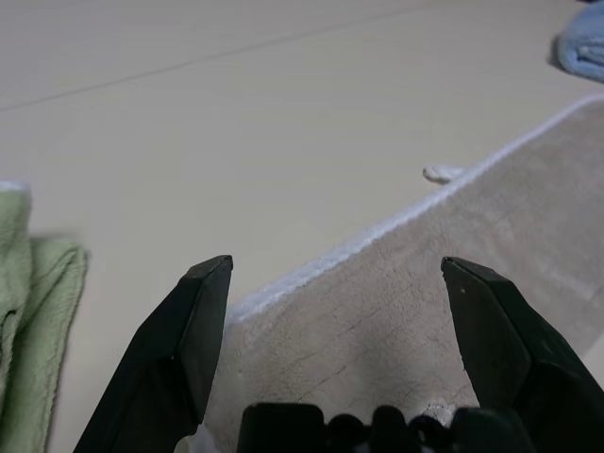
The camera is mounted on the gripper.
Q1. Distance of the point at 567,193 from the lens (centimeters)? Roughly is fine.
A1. 28 cm

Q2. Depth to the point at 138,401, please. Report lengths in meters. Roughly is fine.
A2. 0.07 m

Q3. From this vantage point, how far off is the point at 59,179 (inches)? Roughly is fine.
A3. 10 in

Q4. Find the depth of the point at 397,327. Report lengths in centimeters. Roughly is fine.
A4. 20 cm

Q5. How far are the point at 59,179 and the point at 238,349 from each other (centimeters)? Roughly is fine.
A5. 18 cm

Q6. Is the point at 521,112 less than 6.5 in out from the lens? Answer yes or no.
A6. No

